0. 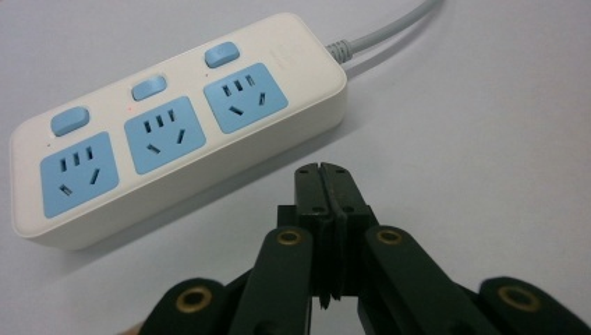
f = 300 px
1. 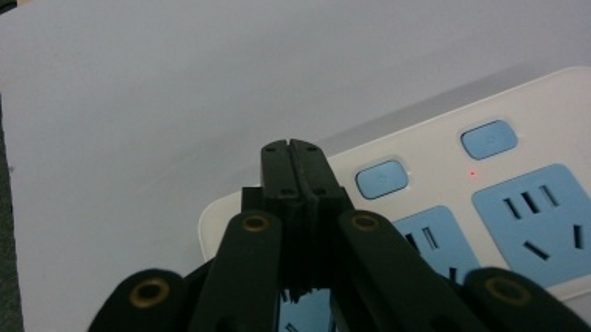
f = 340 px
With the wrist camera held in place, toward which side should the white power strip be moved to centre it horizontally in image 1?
Left
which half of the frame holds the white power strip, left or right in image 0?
Left
